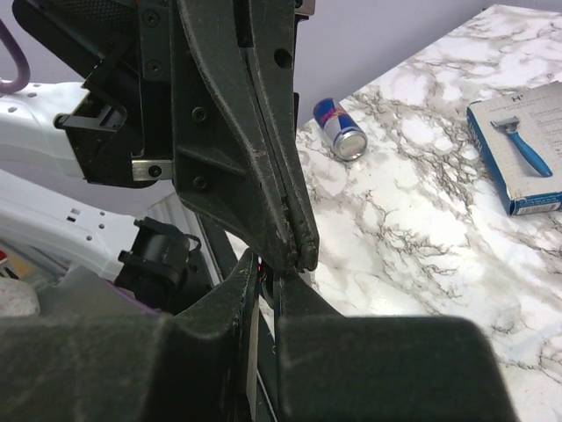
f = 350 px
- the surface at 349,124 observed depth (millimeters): 544
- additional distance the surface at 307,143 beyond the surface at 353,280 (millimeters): 219
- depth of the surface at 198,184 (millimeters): 153
